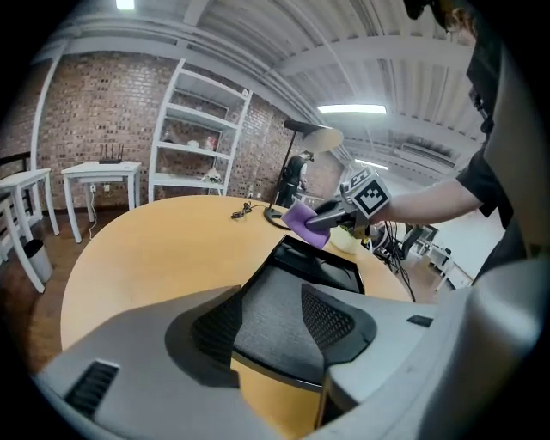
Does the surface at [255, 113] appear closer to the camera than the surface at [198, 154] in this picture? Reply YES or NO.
NO.

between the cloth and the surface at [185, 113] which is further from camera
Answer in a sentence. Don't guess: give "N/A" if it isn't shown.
Checking the cloth against the surface at [185, 113], the farther from the camera turns out to be the surface at [185, 113].

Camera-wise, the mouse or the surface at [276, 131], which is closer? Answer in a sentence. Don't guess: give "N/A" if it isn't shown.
N/A

